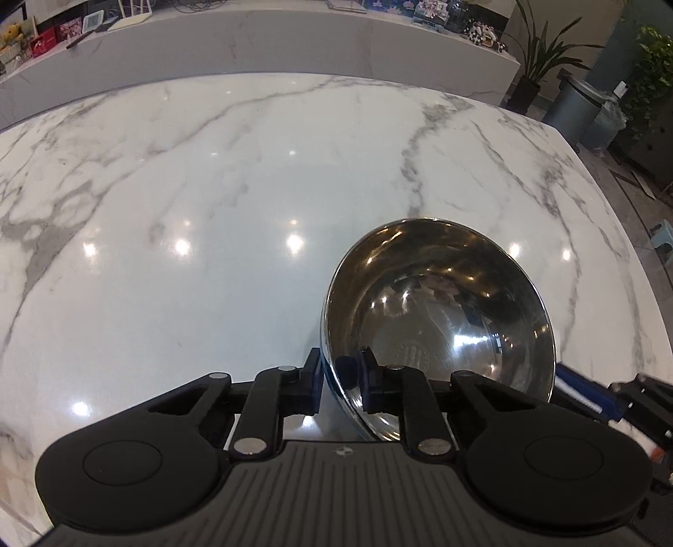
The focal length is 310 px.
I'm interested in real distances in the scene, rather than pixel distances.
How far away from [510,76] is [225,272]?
1683 mm

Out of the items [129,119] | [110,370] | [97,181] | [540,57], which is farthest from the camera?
[540,57]

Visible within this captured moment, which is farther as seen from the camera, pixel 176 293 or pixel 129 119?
pixel 129 119

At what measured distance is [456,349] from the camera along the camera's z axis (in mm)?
176

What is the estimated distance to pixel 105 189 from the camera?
0.750 feet

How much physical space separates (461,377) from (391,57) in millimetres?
1444

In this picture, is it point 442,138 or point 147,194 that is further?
point 442,138

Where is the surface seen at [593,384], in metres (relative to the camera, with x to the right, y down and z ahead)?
(0.148, 0.061, 0.133)

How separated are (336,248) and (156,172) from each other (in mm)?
188

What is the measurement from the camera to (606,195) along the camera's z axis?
1237 mm

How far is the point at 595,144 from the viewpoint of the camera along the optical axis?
1.43 meters

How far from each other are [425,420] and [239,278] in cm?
17.3

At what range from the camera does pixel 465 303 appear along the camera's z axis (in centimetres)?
18.1

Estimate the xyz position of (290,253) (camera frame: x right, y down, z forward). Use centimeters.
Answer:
(-3.9, -2.0, 22.9)

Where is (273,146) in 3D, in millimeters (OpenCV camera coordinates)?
(-68, -132, 285)

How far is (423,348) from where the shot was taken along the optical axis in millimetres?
171

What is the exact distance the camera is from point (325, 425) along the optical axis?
17.6 centimetres

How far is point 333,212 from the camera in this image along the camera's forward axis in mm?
255

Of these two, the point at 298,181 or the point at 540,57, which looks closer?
the point at 298,181

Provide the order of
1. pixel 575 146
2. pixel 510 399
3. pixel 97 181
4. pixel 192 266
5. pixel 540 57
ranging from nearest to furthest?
pixel 510 399 → pixel 192 266 → pixel 97 181 → pixel 540 57 → pixel 575 146

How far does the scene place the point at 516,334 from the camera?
0.16m

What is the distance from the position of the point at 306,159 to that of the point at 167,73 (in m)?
1.29

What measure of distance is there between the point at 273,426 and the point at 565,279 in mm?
328
